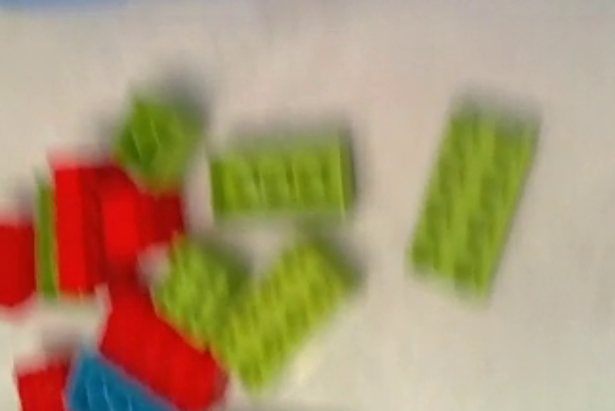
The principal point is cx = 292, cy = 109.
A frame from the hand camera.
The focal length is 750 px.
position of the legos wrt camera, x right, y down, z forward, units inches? (-1.7, 3.5, 12.5)
